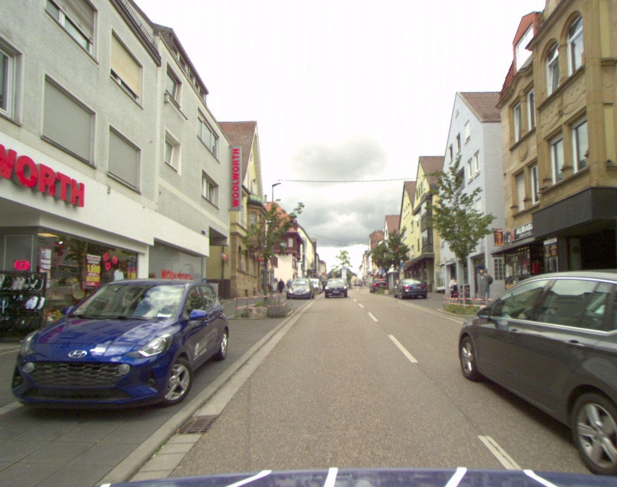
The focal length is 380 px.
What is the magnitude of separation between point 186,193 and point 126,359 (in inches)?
540

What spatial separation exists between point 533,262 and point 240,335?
15786 mm

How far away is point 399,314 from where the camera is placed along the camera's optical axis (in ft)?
50.0

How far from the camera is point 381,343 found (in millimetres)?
8617

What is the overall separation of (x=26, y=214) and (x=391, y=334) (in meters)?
8.71

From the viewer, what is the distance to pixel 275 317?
545 inches

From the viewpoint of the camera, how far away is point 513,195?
1870 cm

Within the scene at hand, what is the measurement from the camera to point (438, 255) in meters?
33.9

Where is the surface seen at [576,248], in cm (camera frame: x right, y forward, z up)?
(1032, 1398, -20)

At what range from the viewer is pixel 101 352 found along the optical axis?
410 cm

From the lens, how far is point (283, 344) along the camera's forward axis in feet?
30.0

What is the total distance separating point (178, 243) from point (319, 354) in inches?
393

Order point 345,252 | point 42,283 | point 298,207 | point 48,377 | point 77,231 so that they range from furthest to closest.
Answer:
point 345,252
point 298,207
point 77,231
point 42,283
point 48,377

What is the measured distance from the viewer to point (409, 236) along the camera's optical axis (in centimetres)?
4748

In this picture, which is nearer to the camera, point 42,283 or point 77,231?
point 42,283

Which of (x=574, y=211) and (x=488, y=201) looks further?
(x=488, y=201)

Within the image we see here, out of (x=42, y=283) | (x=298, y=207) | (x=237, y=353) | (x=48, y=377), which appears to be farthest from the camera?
(x=298, y=207)

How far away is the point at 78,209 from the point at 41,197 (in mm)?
1102

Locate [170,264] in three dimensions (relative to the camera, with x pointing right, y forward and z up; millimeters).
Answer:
(-5546, 15793, -942)

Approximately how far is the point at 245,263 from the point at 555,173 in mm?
21633

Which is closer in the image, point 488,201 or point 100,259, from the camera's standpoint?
point 100,259

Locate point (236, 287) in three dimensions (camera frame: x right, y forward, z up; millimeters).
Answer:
(-4860, 26114, -3050)

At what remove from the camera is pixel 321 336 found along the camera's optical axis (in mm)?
10049
